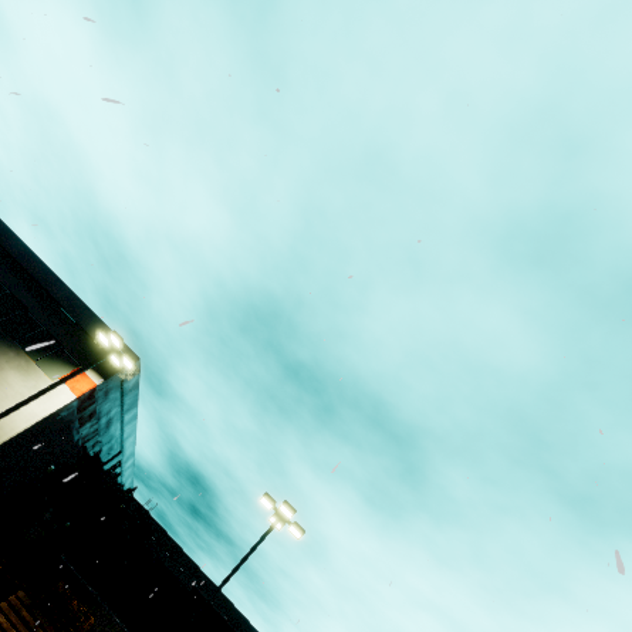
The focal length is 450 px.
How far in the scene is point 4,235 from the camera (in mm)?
26874

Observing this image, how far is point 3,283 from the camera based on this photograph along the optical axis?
25296mm

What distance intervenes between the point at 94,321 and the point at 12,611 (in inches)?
523

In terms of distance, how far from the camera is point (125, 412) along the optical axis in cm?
2792

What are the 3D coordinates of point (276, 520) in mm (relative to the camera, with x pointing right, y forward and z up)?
(-1794, 20120, -8989)

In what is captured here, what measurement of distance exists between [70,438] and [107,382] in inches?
174

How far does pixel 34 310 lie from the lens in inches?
980

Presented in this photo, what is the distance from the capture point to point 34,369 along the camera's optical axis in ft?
75.3

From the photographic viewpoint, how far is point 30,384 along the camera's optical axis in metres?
22.5

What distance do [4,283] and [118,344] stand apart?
8414mm

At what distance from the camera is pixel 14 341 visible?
77.5 feet

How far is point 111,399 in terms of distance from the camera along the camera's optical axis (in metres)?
26.0

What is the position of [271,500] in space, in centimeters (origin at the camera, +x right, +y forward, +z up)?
(-200, 2034, -820)

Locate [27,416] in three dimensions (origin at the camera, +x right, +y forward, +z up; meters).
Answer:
(-13.01, 21.36, -4.55)

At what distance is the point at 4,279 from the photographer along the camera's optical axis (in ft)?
83.6

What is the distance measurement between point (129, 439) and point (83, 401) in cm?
922
